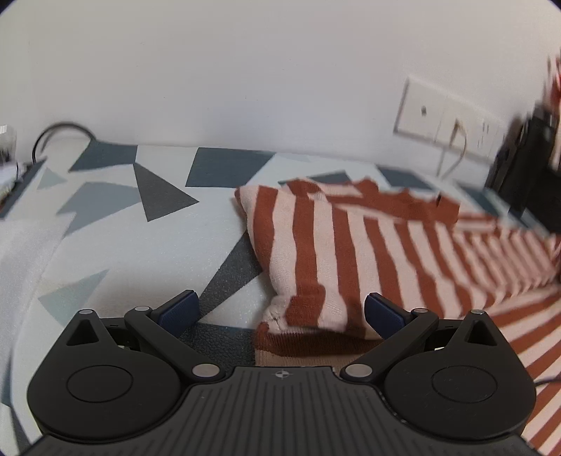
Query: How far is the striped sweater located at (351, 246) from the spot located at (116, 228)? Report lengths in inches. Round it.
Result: distance from the striped sweater located at (351, 246) to the spot located at (116, 228) is roughly 8 in
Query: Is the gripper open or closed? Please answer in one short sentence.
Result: The gripper is open.
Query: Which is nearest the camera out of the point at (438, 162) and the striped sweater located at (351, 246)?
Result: Comparing how far the point at (438, 162) and the striped sweater located at (351, 246) are from the camera, the nearer is the striped sweater located at (351, 246).
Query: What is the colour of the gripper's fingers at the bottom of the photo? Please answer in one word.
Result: Black
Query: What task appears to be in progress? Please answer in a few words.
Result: Folding a striped garment.
